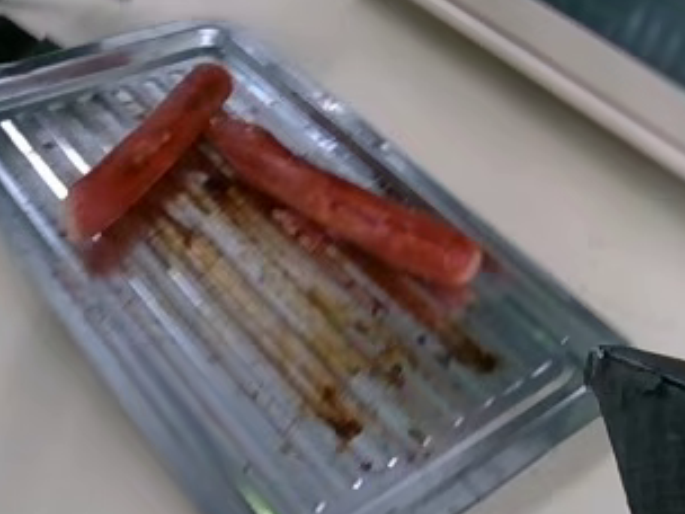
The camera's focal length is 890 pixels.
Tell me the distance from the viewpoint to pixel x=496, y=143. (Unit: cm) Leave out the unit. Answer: 37.3
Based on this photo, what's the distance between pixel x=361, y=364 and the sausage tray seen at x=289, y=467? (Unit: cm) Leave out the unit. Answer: 4.2
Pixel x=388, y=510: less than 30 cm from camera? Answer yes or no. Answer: Yes.
